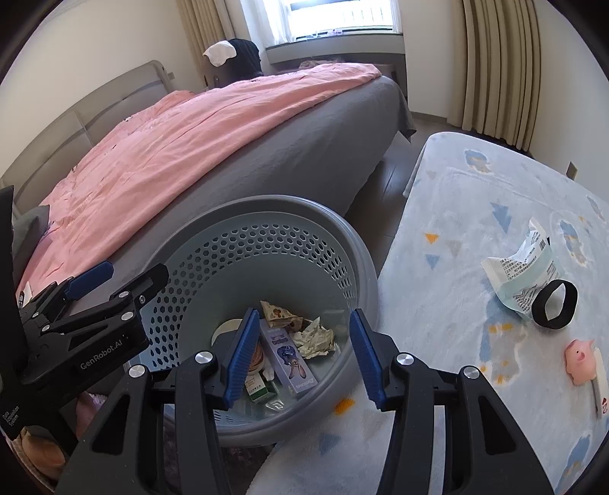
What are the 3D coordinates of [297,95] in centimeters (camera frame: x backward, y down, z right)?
(-46.8, -38.6, -1.9)

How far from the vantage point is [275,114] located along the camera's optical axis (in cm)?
40.0

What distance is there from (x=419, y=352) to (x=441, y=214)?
160 mm

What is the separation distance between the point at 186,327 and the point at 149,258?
0.356 ft

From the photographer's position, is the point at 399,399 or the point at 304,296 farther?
the point at 304,296

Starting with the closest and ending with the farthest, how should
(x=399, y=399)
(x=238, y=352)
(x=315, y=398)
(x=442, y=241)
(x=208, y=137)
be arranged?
(x=399, y=399), (x=238, y=352), (x=315, y=398), (x=442, y=241), (x=208, y=137)

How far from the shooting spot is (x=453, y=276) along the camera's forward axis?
0.18m

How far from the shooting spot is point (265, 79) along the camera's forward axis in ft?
2.29

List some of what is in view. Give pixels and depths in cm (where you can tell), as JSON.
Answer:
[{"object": "pale blue patterned cloth", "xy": [475, 213], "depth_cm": 22.1}, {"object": "white-green wrapper", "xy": [523, 270]}, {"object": "pink pig toy", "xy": [580, 361]}, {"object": "black band", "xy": [553, 308]}]

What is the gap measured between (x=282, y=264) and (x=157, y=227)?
0.19m

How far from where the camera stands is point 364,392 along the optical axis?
5.41 inches

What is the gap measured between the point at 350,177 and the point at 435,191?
14.29 inches

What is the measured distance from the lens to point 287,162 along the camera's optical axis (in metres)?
0.39

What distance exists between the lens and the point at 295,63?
180.1 cm

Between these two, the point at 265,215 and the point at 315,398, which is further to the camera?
the point at 265,215

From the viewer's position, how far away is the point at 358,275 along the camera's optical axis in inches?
6.98

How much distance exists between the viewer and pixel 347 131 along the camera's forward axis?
20.58 inches

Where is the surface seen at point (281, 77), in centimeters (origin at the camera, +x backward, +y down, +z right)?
(-67.7, -65.5, -9.0)
